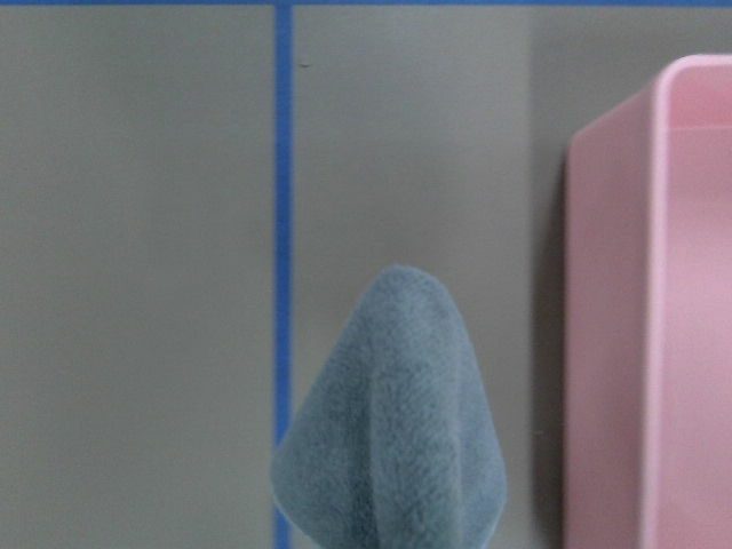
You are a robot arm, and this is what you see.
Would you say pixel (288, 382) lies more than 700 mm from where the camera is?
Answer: No
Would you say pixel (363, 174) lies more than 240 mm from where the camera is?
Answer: Yes
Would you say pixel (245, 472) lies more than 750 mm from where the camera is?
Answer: No
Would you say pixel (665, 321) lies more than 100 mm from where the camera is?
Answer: Yes
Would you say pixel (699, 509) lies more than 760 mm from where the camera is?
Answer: No
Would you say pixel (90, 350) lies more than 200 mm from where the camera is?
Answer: Yes
